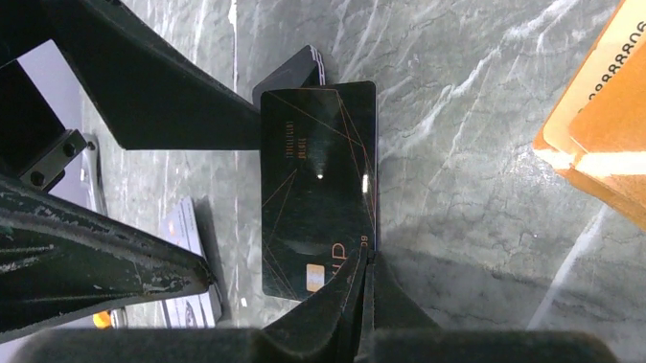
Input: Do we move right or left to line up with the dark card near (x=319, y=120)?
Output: Left.
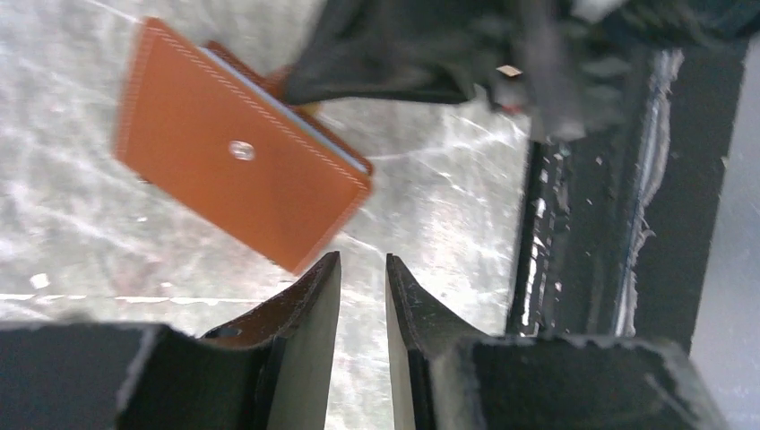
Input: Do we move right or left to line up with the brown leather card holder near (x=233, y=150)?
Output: Left.
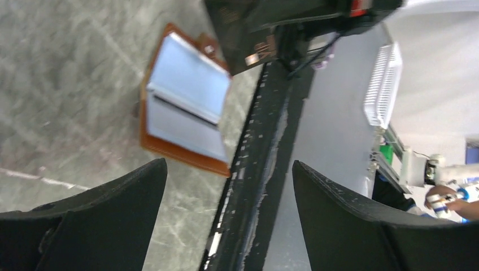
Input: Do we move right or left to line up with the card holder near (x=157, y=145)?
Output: Left.
